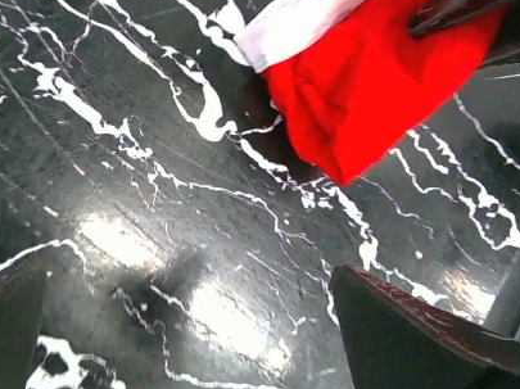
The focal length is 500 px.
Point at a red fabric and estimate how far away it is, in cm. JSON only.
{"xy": [352, 93], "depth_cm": 20.0}
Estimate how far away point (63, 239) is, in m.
0.204
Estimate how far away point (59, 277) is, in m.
0.202
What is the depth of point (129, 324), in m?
0.209
